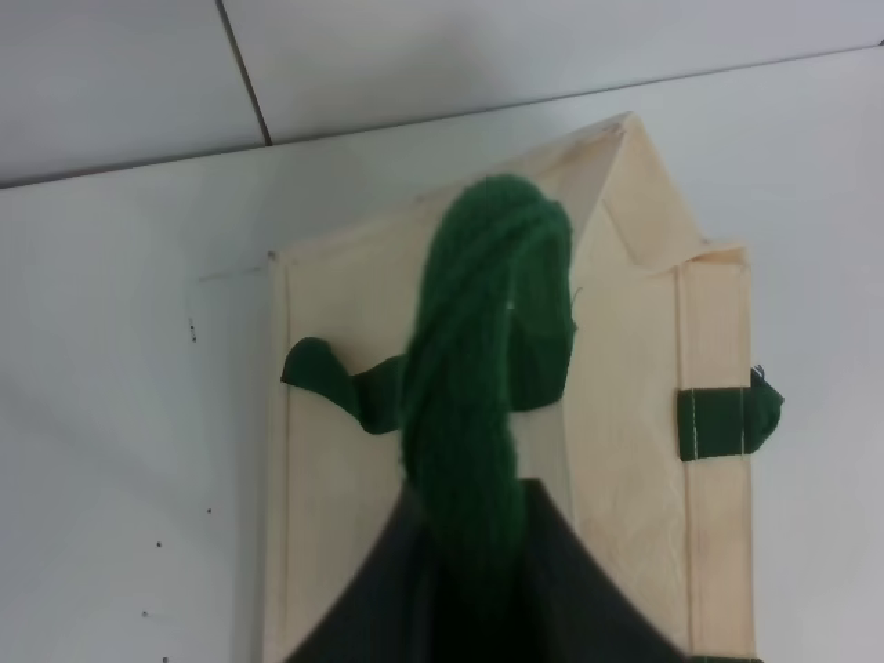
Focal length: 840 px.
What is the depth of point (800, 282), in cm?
50.8
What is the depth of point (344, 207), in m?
0.53
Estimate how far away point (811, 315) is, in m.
0.50
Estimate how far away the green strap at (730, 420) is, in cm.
46.4
